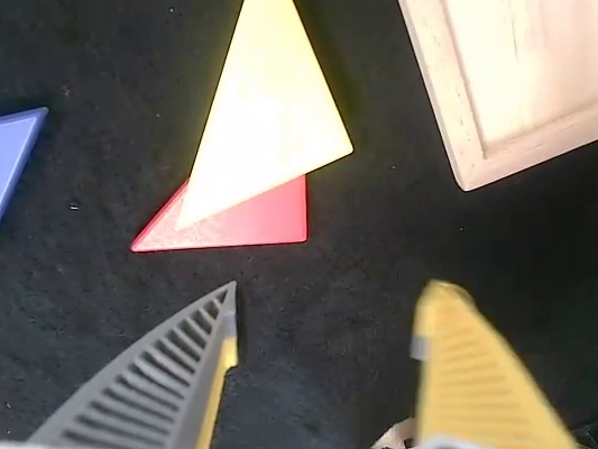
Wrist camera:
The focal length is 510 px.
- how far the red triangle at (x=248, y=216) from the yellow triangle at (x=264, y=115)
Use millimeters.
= 41
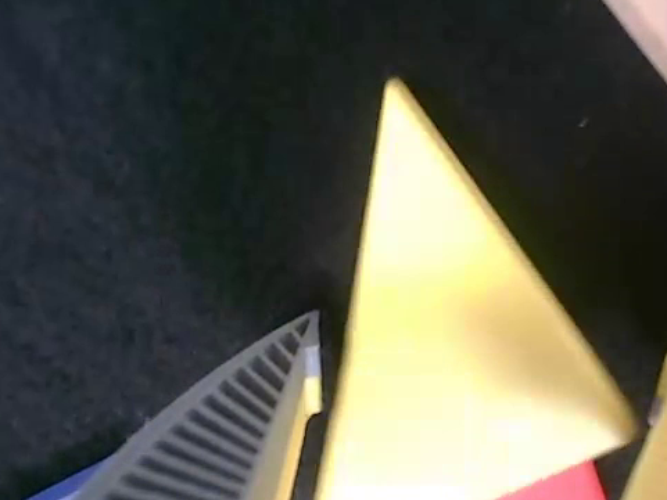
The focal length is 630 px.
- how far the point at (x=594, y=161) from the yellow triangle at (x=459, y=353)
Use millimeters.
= 38
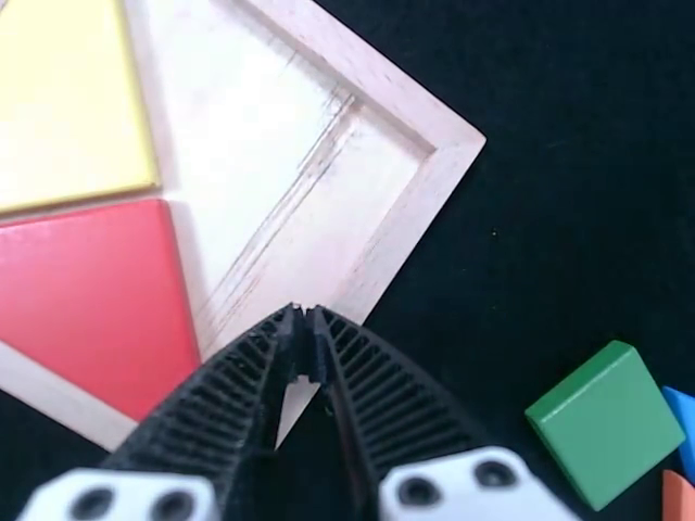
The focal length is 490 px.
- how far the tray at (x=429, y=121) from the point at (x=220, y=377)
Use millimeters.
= 85
